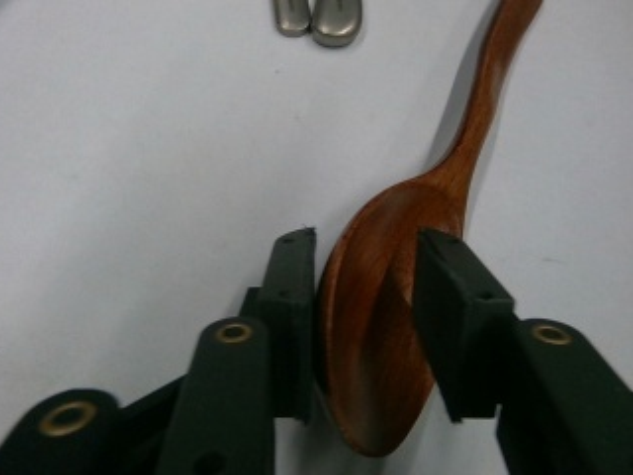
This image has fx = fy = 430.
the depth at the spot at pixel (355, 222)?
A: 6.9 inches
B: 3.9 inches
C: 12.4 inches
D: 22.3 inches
B
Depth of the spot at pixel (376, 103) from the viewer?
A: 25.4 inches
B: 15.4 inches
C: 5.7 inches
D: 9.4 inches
C
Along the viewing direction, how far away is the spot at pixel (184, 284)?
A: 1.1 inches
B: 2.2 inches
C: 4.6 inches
C
